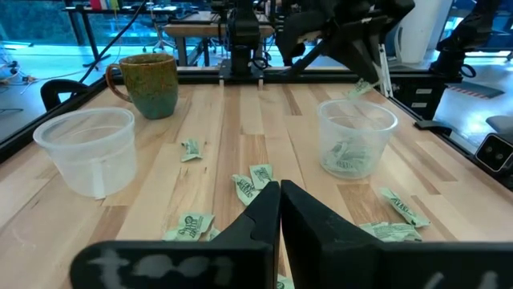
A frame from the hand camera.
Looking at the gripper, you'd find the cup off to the left in this shot.
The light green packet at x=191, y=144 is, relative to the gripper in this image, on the left.
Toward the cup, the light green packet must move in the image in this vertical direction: up.
